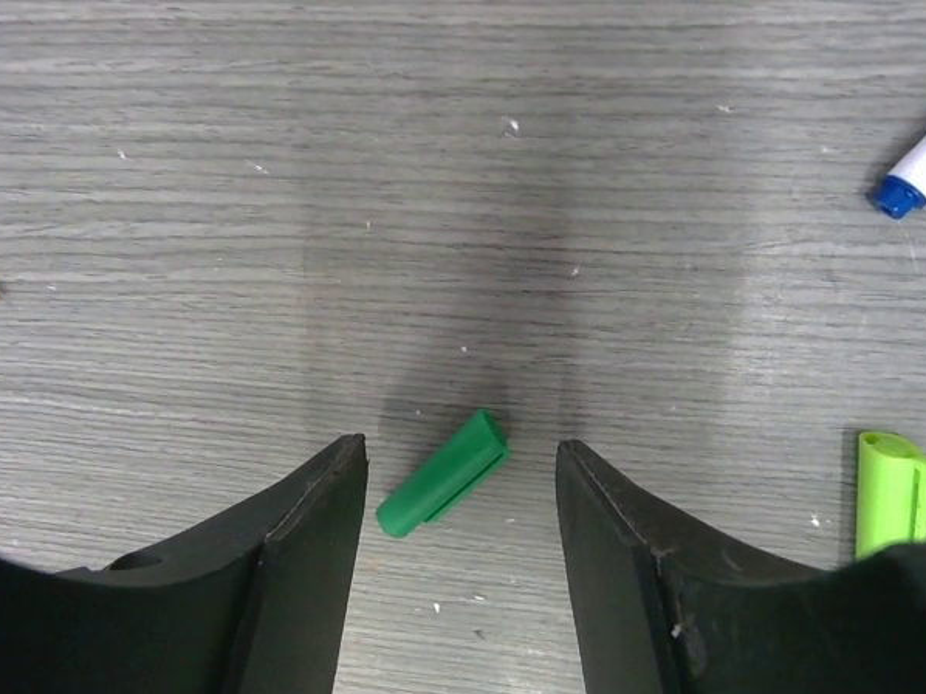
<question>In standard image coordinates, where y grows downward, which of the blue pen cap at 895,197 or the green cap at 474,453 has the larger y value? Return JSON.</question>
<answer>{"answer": "the green cap"}</answer>
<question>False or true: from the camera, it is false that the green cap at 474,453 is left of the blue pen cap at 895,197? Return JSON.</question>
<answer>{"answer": "false"}</answer>
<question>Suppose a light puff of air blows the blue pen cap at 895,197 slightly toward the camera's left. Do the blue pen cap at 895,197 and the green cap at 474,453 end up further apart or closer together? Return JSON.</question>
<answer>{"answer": "closer together"}</answer>
